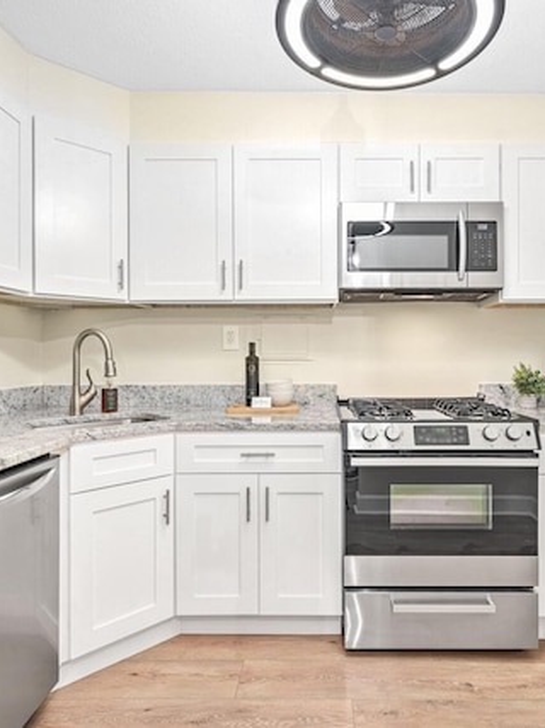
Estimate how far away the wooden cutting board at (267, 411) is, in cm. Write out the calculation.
Opposite edges: (226, 411), (299, 409)
Physical size ≈ 34.2 cm
Apparent size = √((299 − 226)² + (411 − 409)²) = 73 px
Focal length ≈ 560 px
Depth = focal length × physical size / apparent size = 560 × 34.2 / 73 = 262.4 cm
